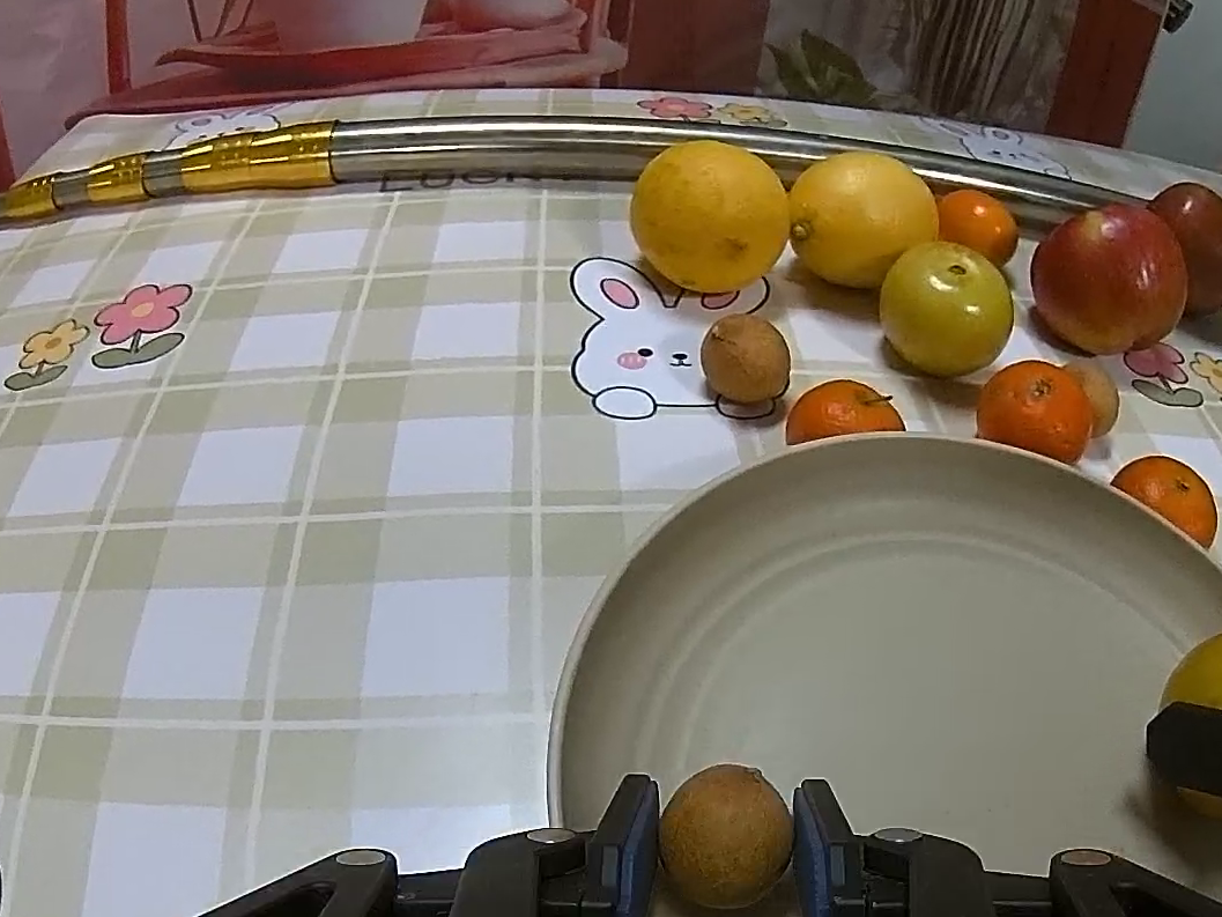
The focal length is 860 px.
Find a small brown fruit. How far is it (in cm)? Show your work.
Position in the image: (726, 837)
Edge pixels: (726, 763), (726, 911)
Size in pixels = 911 - 763 = 148 px
Actual size ~ 2.5 cm
Depth = focal length * actual size / size in pixels = 860 * 2.5 / 148 = 14.5 cm
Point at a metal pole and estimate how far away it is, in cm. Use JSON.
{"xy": [530, 147], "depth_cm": 32.1}
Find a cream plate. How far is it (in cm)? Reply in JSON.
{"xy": [911, 598], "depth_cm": 20.8}
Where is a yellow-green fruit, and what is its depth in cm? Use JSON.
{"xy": [948, 309], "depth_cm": 25.9}
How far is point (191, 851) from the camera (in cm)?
14.7
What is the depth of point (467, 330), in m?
0.26
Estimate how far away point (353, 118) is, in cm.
37.1
